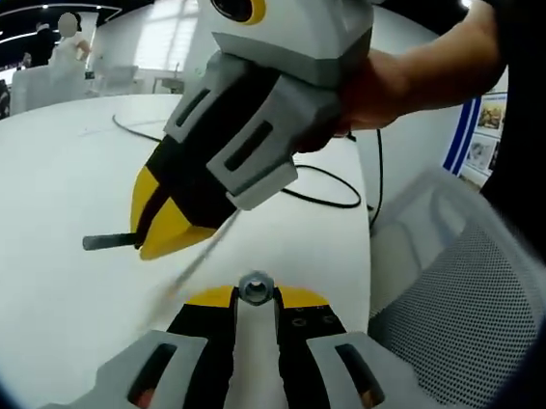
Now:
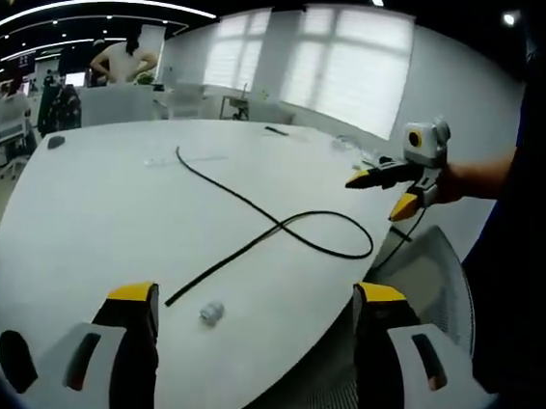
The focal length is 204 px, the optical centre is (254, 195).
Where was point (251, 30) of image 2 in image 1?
[186, 8]
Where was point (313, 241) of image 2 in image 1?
[299, 193]
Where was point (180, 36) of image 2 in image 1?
[112, 21]
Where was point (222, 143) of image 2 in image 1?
[162, 110]
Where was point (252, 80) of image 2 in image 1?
[184, 59]
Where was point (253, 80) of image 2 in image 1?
[185, 59]
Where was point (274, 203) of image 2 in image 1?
hidden
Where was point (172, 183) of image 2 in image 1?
[111, 147]
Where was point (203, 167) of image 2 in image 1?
[145, 130]
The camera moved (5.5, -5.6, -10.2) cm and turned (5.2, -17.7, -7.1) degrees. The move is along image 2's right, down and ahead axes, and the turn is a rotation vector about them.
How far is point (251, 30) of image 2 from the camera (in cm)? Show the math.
Match in image 1: (186, 8)
Lens distortion: too large to triangulate
Depth ≈ 301.9 cm
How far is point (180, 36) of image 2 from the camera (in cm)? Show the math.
Match in image 1: (112, 21)
Lens distortion: too large to triangulate
Depth ≈ 478.5 cm
